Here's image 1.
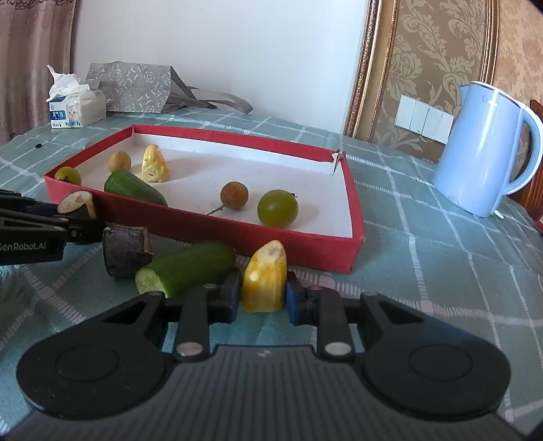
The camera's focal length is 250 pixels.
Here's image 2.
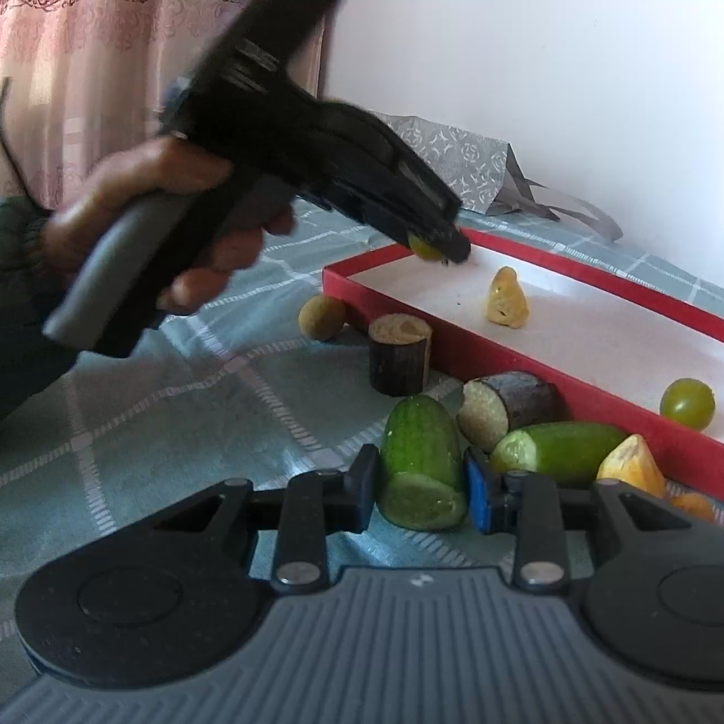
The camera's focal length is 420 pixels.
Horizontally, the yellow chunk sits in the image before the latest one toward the left.
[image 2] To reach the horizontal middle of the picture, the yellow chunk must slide left.
